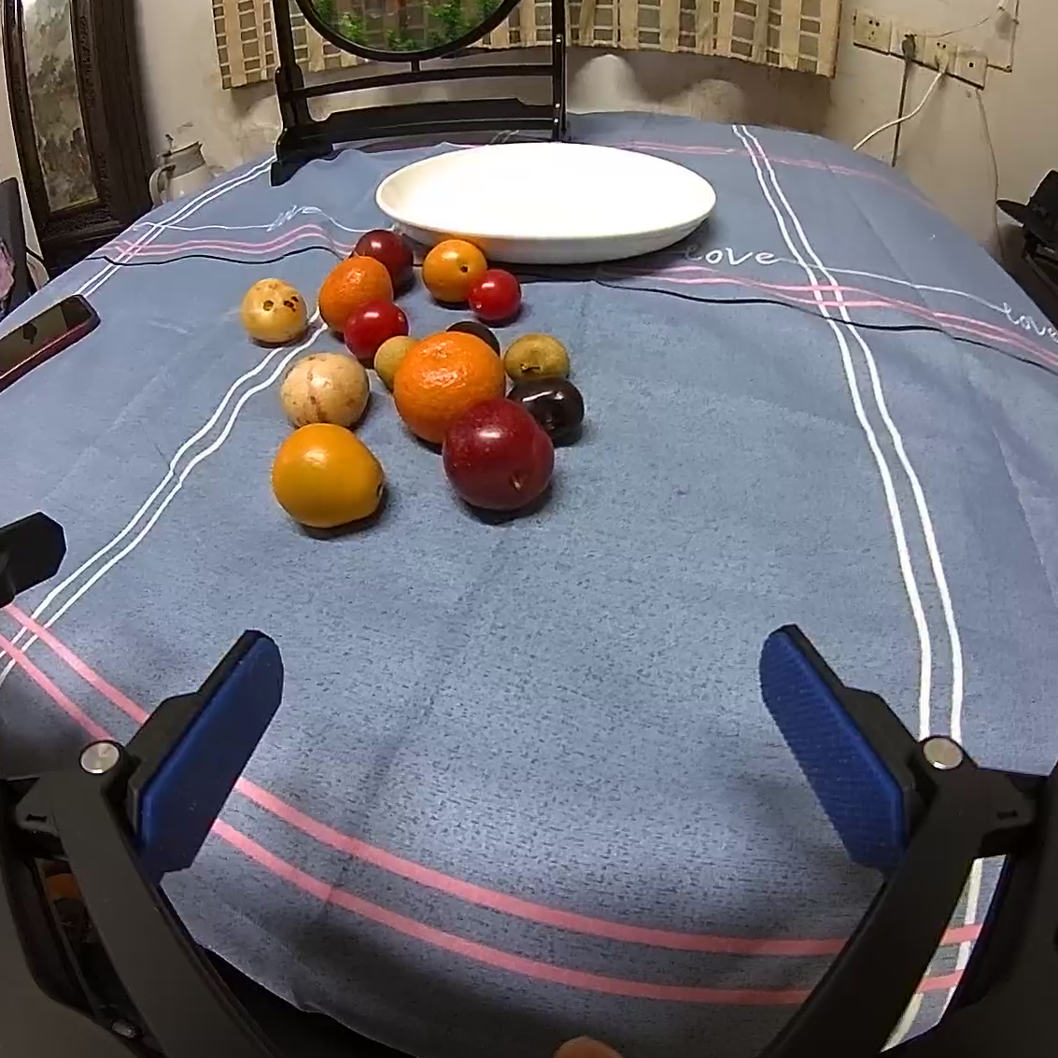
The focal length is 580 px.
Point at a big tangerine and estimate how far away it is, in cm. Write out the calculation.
Pixel: (450, 384)
Edge pixels: (398, 415), (491, 345)
Span in the image = sqrt((491 - 398)^2 + (415 - 345)^2) = 116 px
Physical span: about 4.6 cm
Distance from the camera = focal length * physical span / span in the image = 580 * 4.6 / 116 = 23.0 cm
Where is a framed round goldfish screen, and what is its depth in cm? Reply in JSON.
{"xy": [420, 2], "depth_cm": 49.1}
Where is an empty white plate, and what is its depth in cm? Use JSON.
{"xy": [544, 200], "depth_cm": 44.0}
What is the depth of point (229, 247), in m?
0.43
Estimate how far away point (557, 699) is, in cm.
15.3
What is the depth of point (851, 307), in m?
0.30
